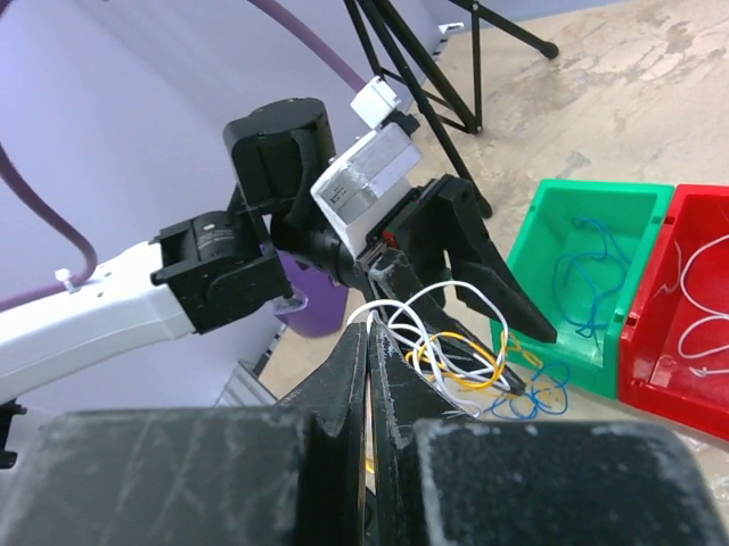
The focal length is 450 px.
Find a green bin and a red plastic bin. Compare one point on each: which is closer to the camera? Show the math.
Green bin: at (555, 232), depth ≈ 47.2 cm
Red plastic bin: at (649, 364), depth ≈ 37.3 cm
Comparison: 37.3 < 47.2
Closer: red plastic bin
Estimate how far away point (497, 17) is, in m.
0.557
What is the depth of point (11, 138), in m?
0.527
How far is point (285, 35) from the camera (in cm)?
69.5
